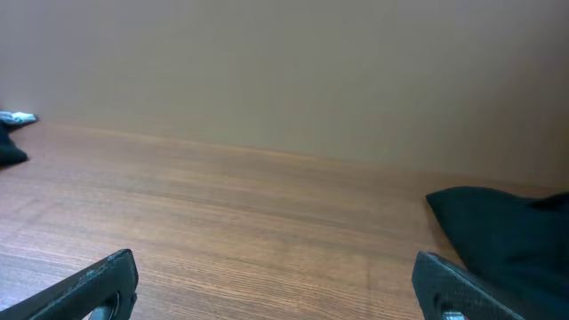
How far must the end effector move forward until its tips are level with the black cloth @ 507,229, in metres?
About 0.206 metres.
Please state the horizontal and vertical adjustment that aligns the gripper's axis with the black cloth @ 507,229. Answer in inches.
Right by 10.6 inches, down by 5.8 inches.
